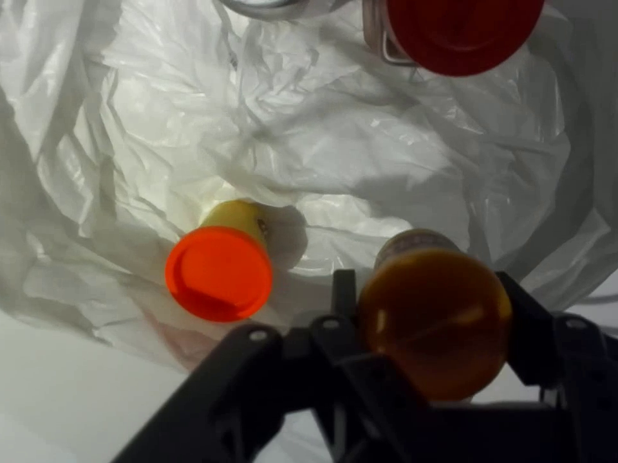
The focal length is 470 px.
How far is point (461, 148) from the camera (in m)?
0.23
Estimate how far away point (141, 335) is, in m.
0.21
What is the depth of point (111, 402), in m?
0.34
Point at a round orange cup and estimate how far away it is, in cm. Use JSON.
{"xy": [218, 265], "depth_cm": 22.1}
